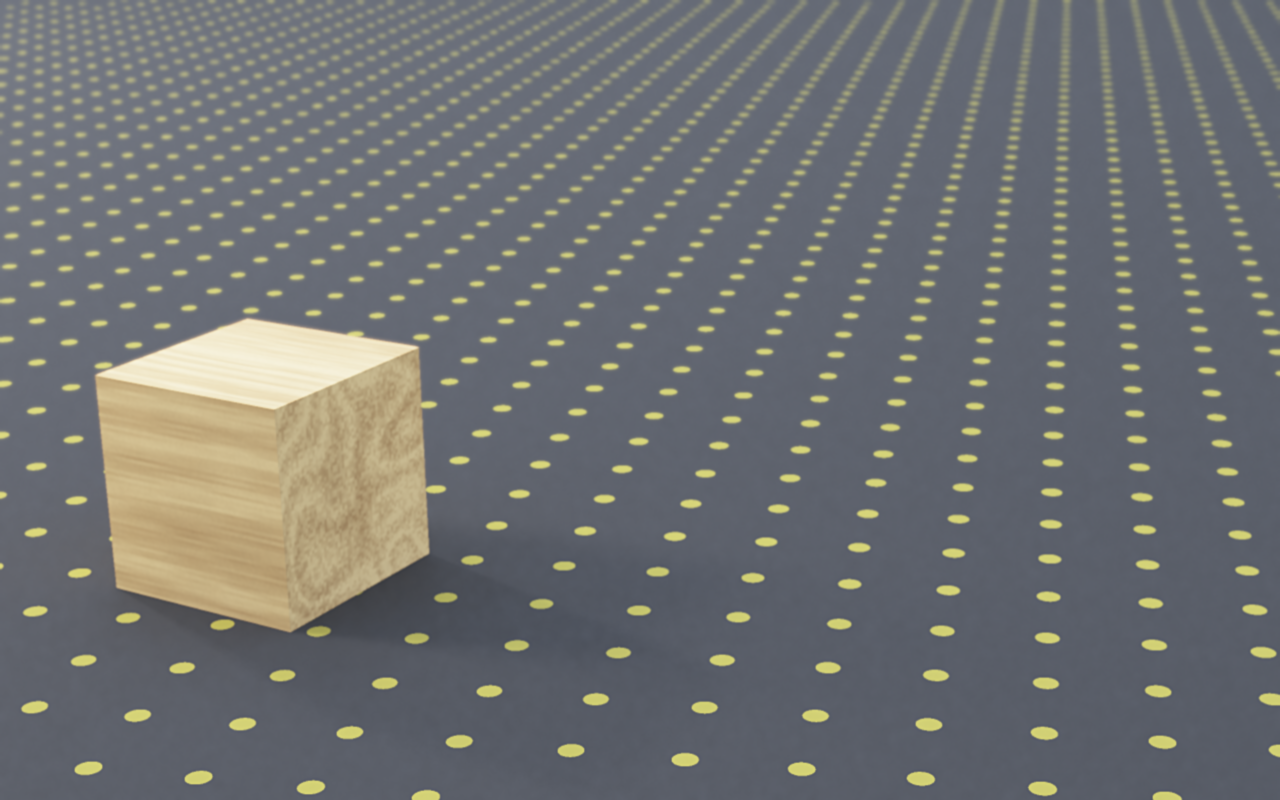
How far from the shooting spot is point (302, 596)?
0.36 meters

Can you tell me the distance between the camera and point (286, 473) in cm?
35.5

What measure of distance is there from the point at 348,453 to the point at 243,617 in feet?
0.11

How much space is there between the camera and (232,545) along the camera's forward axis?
364 millimetres

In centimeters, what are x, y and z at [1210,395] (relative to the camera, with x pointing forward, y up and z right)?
(48.0, 0.1, 13.1)

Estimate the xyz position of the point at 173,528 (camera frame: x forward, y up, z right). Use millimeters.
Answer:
(370, -23, -83)

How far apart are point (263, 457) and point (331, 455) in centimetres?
1.5

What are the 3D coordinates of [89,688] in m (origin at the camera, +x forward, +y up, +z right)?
(0.342, -0.047, -0.091)

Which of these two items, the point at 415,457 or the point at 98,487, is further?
the point at 98,487

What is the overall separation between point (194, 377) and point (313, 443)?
26 mm

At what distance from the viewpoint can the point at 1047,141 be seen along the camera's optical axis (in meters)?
0.77

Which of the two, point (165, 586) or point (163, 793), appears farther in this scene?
point (165, 586)

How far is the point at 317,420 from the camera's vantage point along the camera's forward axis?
1.182ft

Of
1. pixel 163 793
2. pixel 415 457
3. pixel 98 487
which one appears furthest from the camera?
pixel 98 487

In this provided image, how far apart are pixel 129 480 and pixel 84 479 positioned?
70 mm

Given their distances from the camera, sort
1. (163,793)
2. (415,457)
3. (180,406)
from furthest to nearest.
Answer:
1. (415,457)
2. (180,406)
3. (163,793)

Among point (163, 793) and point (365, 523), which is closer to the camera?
point (163, 793)

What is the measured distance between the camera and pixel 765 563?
1.275 ft

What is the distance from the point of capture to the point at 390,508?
383 mm

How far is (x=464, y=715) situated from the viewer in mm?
331

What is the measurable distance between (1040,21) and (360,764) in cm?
82.4

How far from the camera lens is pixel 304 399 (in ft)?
1.17

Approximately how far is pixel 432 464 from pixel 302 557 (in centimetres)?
8.3
